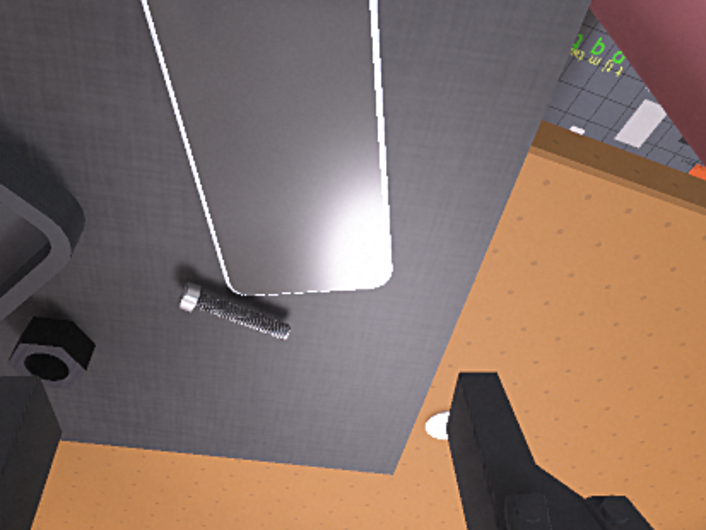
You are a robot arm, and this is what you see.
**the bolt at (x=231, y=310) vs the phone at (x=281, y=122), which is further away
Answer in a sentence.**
Comparing the bolt at (x=231, y=310) with the phone at (x=281, y=122), the object at greater depth is the bolt.

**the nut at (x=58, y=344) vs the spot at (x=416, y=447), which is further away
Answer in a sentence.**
Comparing the nut at (x=58, y=344) with the spot at (x=416, y=447), the object at greater depth is the spot at (x=416, y=447).

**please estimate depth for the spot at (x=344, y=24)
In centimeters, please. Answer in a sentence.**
The distance from the camera to the spot at (x=344, y=24) is 19.9 cm.

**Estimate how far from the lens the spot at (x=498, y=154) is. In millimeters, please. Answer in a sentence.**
From the lens, the spot at (x=498, y=154) is about 241 mm away.

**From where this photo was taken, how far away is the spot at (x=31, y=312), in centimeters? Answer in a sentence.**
The distance from the camera to the spot at (x=31, y=312) is 29.4 cm.

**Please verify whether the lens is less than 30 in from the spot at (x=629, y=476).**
Yes

